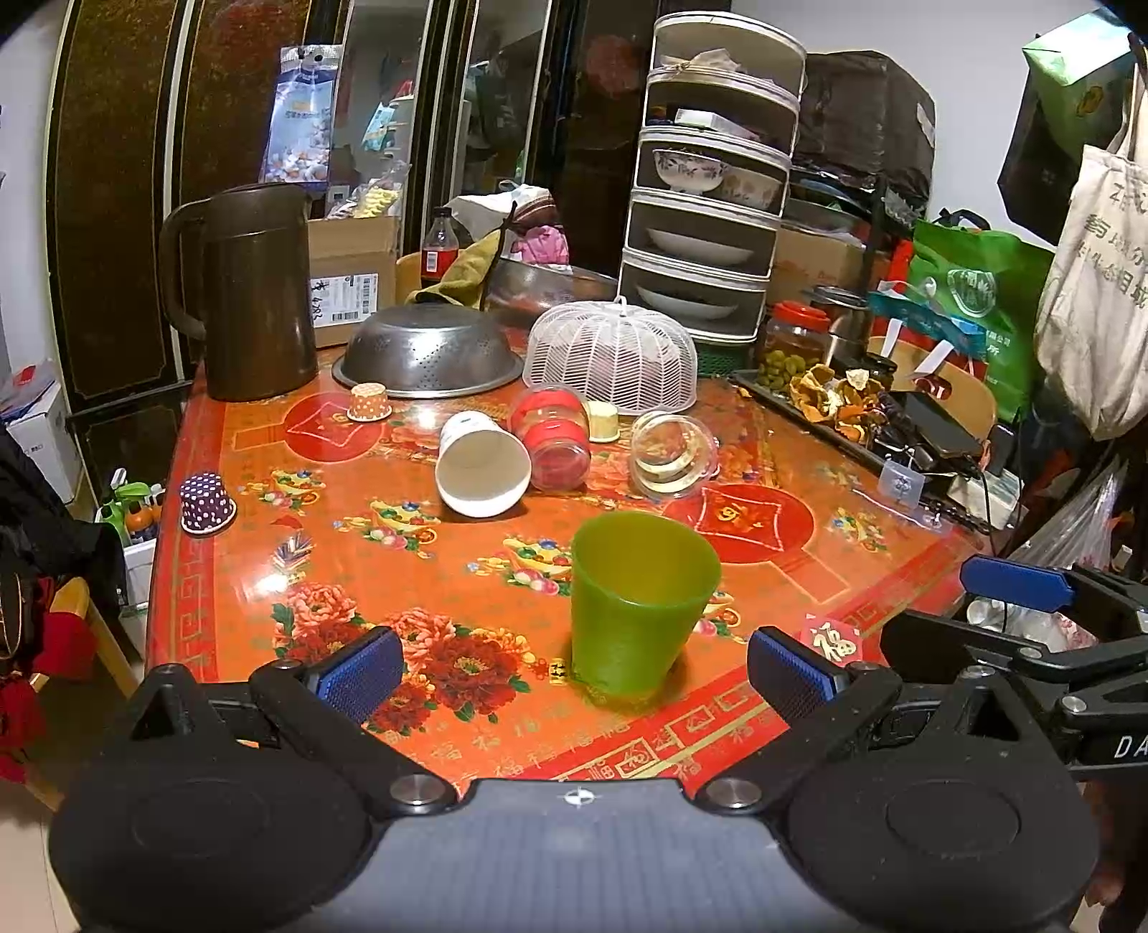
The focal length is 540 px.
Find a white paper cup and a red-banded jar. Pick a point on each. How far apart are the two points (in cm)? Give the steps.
White paper cup: at (481, 463), depth ≈ 37.8 cm
Red-banded jar: at (552, 438), depth ≈ 40.8 cm
Difference across the image ≈ 5.5 cm
Depth difference = 40.8 - 37.8 = 3.0 cm
Total distance = √(difference across the image² + depth difference²) = √(5.5² + 3.0²) = 6.3 cm
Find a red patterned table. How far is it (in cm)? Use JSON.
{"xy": [824, 574], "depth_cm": 39.0}
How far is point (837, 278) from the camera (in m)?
0.912
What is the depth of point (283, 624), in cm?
28.3
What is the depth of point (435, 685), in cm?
26.9
